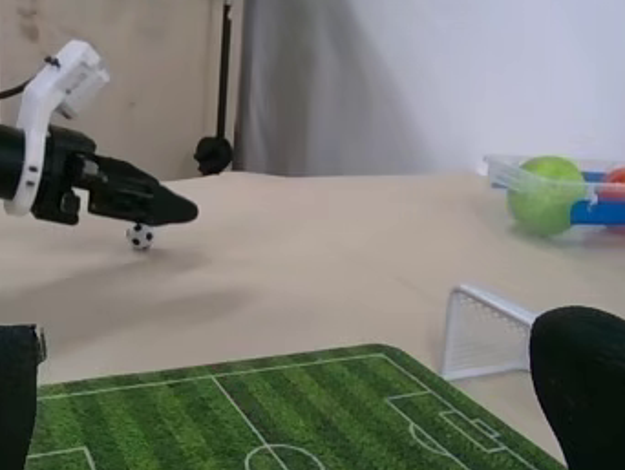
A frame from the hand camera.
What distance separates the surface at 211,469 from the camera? 28.0 cm
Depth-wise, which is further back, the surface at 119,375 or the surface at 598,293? the surface at 598,293
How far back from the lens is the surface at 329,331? 43.2 cm
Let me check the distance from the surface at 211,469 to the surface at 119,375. 9.2 cm
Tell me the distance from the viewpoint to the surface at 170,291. 46.5 cm
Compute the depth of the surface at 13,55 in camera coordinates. 118.6 cm
